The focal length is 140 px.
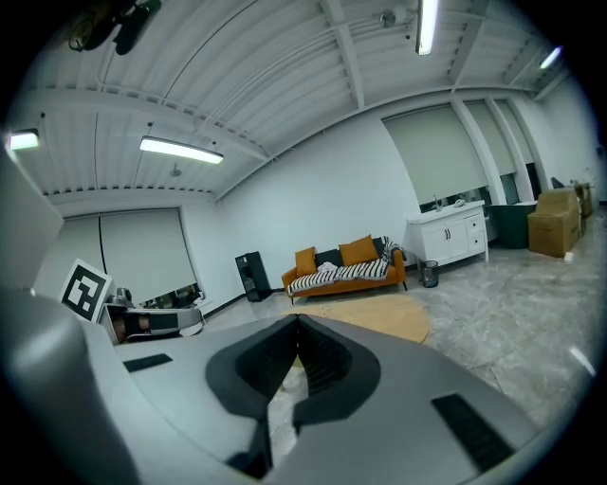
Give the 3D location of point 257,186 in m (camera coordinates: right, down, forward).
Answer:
(-0.911, -1.271, 2.854)

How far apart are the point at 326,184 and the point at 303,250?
122.0 centimetres

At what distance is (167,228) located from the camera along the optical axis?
2349mm

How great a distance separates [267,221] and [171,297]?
8.490ft

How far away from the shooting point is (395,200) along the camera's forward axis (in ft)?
6.253

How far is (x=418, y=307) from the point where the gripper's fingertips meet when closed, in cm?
85.1

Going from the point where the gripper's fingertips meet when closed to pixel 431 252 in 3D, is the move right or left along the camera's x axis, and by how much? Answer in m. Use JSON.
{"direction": "right", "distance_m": 1.640}

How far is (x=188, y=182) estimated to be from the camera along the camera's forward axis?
2.424 m

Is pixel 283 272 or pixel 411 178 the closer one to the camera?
pixel 411 178

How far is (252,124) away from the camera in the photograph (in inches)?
67.76

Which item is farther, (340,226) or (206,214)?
(206,214)

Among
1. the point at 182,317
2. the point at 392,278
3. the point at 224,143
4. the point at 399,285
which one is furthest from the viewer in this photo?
the point at 224,143

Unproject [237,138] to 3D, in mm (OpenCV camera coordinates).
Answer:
(-968, -1656, 1807)

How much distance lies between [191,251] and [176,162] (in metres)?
1.777

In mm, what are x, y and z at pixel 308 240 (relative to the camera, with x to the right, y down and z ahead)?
(152, -100, 2582)

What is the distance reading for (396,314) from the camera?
2.090ft

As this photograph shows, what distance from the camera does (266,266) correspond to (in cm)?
307.3

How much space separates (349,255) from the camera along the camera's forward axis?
6.850 ft

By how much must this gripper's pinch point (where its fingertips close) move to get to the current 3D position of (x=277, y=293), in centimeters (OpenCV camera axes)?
(-50.2, 100.7, 297.1)

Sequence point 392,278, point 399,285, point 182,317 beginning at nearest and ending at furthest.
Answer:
1. point 182,317
2. point 392,278
3. point 399,285

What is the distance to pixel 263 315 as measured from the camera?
2.174m

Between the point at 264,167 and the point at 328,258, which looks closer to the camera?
the point at 328,258

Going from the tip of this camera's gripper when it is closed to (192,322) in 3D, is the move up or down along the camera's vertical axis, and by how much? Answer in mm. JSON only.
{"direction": "down", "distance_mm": 55}

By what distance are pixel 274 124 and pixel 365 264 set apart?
8.349 feet

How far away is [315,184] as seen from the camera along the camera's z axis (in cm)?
236.6

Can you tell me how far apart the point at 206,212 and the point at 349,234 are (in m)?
3.228

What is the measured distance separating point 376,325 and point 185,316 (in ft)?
2.572
